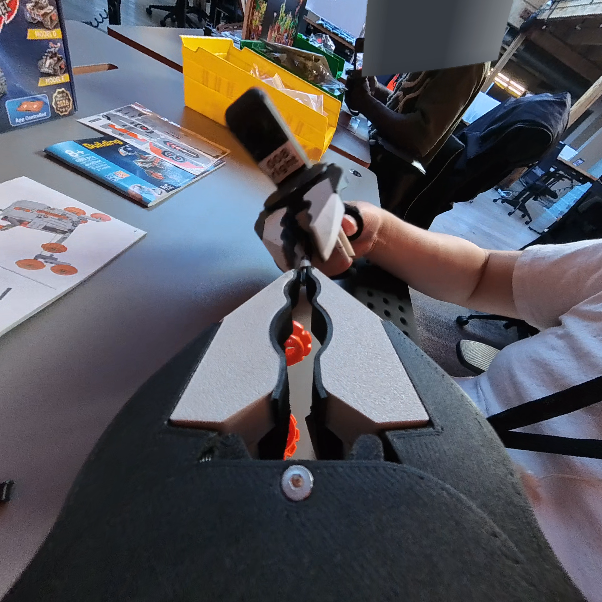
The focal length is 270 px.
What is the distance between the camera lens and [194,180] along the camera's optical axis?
1.239ft

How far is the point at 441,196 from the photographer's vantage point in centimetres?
113.0

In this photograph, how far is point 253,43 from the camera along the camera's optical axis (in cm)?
71.0

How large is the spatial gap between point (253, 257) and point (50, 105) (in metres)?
0.310

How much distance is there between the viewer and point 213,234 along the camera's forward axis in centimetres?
32.3

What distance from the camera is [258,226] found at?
249 millimetres

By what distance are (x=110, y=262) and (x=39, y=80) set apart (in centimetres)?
25.2

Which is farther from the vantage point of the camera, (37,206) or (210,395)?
(37,206)

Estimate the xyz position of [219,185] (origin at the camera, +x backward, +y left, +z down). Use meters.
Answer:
(-0.397, 0.121, -0.172)

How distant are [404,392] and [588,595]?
9.22 inches

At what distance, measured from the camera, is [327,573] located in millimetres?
41

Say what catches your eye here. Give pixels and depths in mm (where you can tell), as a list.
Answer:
- person [428,113]: 858 mm
- toy box [22,44]: 272 mm
- grey table [199,252]: 297 mm
- yellow bin [244,89]

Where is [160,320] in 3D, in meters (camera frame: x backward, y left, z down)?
(-0.231, 0.120, 0.016)

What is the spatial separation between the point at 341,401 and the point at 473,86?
1123mm

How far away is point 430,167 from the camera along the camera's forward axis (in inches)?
43.93

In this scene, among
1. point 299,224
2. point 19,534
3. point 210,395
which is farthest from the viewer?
point 299,224

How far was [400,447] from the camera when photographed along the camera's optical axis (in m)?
0.060

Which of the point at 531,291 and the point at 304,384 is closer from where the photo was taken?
the point at 304,384
